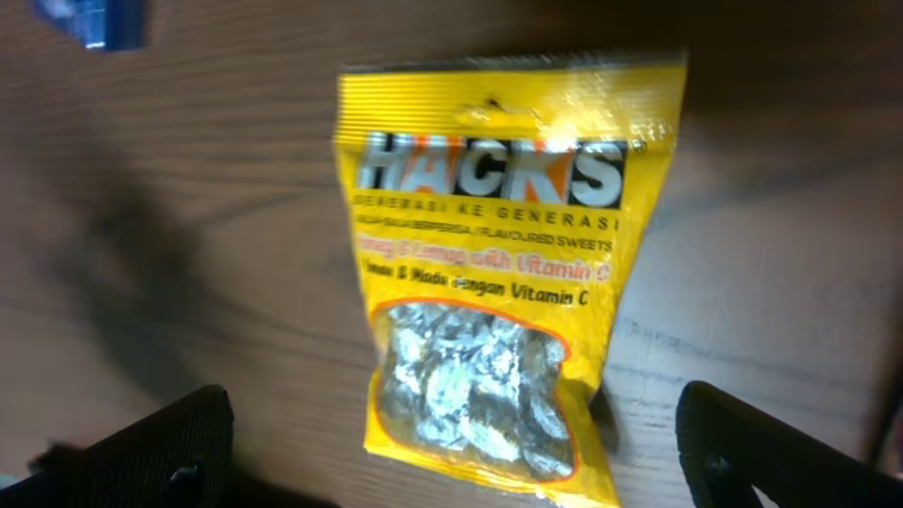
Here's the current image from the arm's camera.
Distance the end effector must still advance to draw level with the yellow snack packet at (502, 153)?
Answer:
0.07 m.
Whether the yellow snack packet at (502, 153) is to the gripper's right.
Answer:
Yes.
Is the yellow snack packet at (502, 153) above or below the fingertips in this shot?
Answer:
Above.
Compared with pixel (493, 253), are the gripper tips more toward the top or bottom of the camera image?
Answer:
Bottom.
